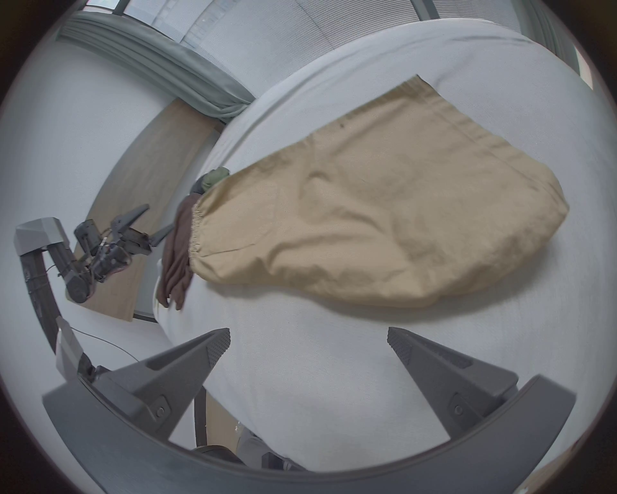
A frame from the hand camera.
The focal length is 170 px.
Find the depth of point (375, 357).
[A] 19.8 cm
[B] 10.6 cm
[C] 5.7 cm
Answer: B
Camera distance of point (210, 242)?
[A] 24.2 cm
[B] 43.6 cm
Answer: A
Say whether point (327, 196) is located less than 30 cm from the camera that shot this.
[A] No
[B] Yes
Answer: B
